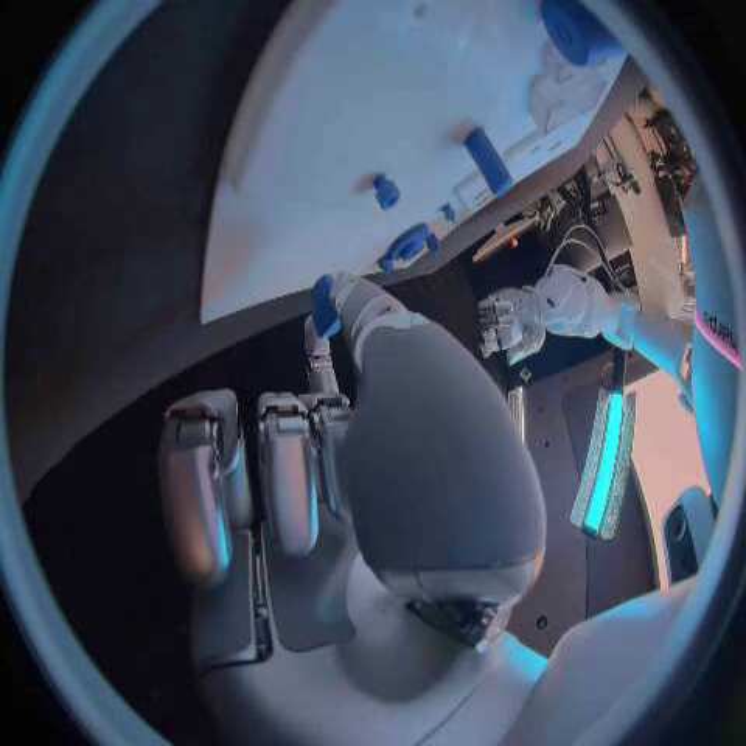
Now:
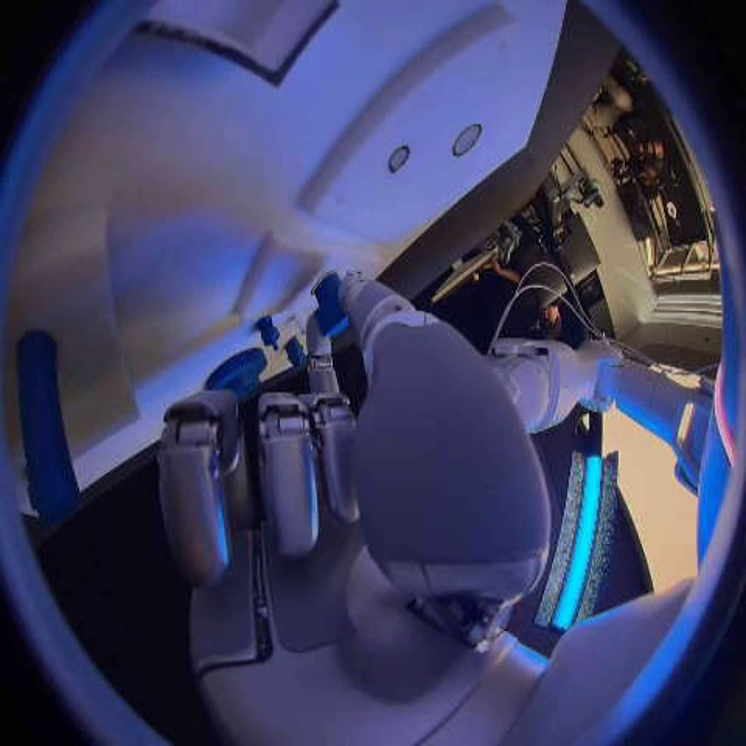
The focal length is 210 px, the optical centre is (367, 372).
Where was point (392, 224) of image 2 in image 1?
[512, 174]
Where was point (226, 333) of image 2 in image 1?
[440, 200]
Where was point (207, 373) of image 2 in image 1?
[407, 226]
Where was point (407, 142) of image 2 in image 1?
[539, 144]
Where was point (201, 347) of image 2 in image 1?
[432, 200]
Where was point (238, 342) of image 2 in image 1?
[431, 212]
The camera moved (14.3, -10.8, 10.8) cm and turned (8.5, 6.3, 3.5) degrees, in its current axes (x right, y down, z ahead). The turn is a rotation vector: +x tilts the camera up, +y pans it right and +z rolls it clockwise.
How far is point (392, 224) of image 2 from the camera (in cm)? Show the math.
In image 1: (512, 174)
Lens distortion: too large to triangulate
Depth by eye ≈ 13.9 cm
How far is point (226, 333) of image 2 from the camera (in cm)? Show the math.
In image 1: (440, 200)
Lens distortion: too large to triangulate
Depth by eye ≈ 12.0 cm
